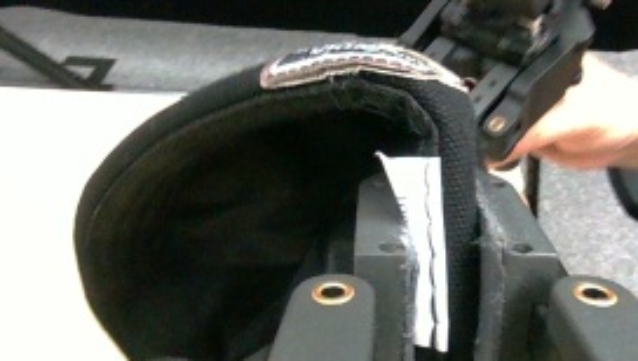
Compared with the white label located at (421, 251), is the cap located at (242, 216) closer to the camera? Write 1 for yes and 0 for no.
0
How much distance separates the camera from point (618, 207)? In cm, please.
Close to 118.3 cm.
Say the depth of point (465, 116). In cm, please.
8.8 cm, roughly.
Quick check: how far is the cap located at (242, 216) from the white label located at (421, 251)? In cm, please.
Best guess: 7.9 cm.
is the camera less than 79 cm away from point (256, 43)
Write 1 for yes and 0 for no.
0
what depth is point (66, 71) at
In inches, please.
I'd estimate 61.8 in.
